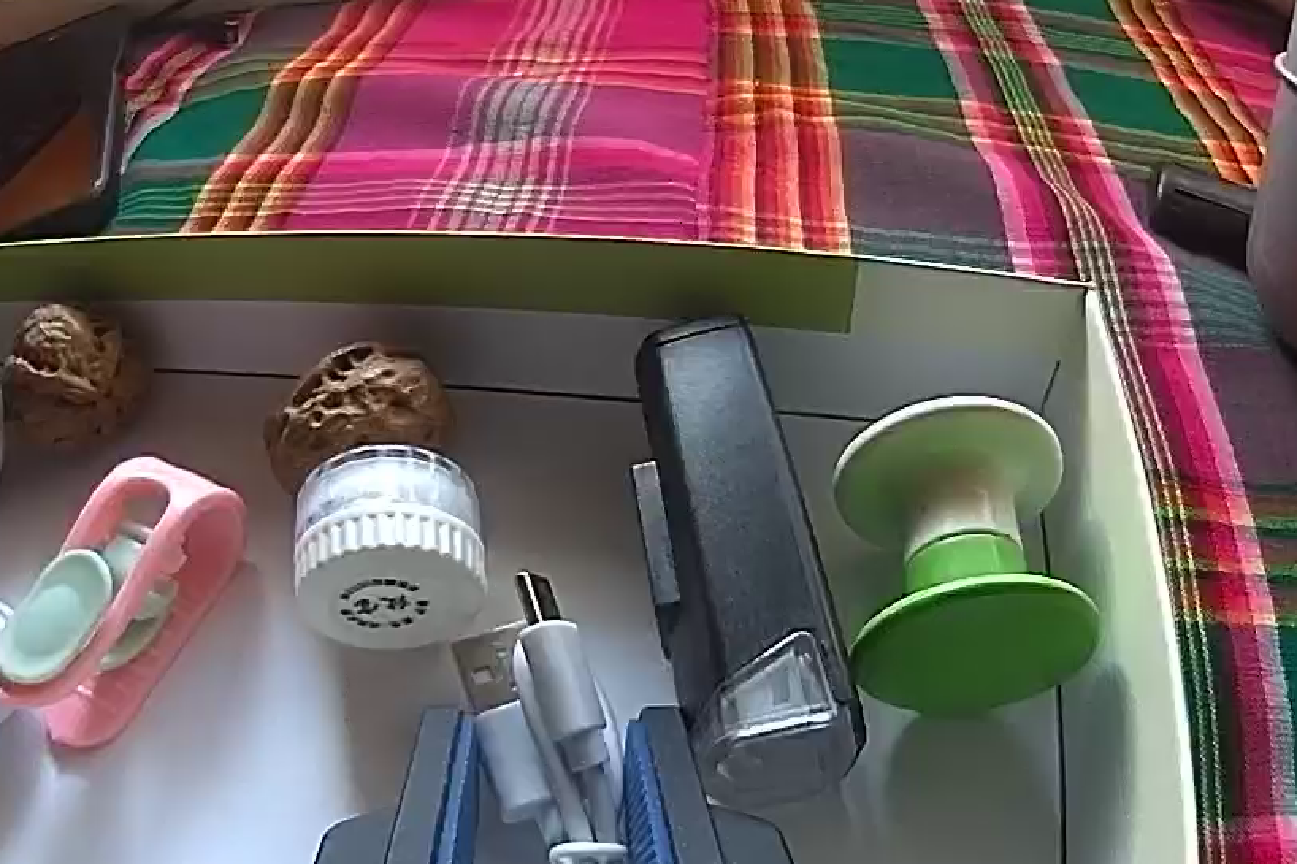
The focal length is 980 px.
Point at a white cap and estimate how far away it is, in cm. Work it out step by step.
Location: (384, 527)
Edges: (295, 547), (482, 547)
Size in the image = 482 - 295 = 187 px
Actual size: about 2.5 cm
Depth = focal length * actual size / size in the image = 980 * 2.5 / 187 = 13.1 cm
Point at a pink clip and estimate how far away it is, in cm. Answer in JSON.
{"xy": [198, 541], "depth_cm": 14.7}
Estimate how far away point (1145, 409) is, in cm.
15.9
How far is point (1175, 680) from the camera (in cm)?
9.0
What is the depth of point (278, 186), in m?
0.230
